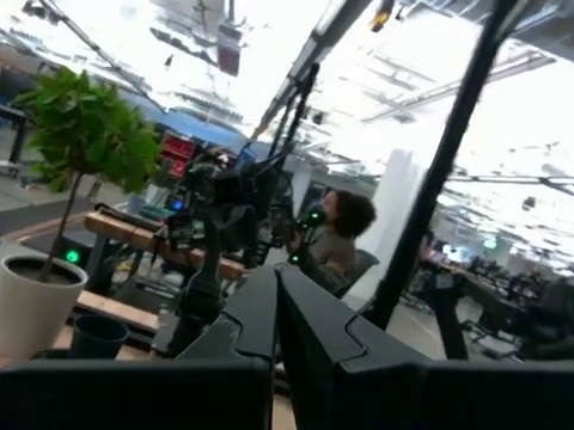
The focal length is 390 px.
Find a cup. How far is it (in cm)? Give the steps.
Position in the image: (99, 333)
Opposite edges: (74, 335), (126, 338)
Span in the image = √((126 - 74)² + (338 - 335)²) = 52 px
Actual span ≈ 7.8 cm
Depth = focal length × actual span / span in the image = 390 × 7.8 / 52 = 58.5 cm
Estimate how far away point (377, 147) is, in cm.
486.7
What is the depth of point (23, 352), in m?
0.611
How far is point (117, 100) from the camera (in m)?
0.606
